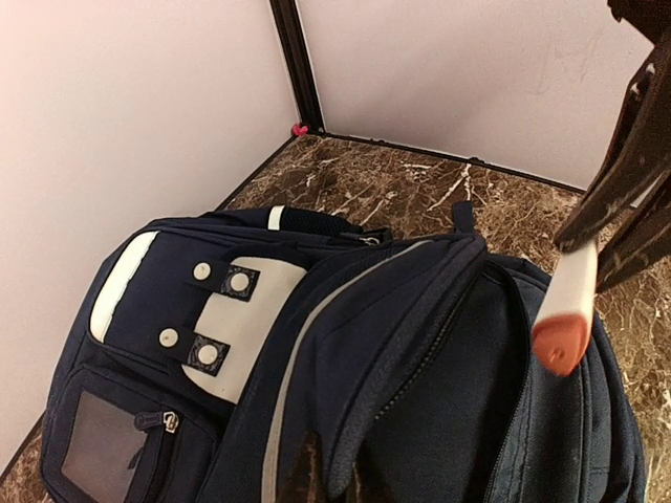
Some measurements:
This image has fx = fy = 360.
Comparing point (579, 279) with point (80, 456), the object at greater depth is point (80, 456).
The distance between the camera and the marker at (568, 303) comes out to 6.4 cm.
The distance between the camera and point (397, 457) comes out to 15.4 cm.
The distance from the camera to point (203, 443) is 19.9 cm.
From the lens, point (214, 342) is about 23.9 cm away.
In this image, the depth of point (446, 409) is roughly 16.3 cm.
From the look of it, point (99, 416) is 22.1 cm from the camera.
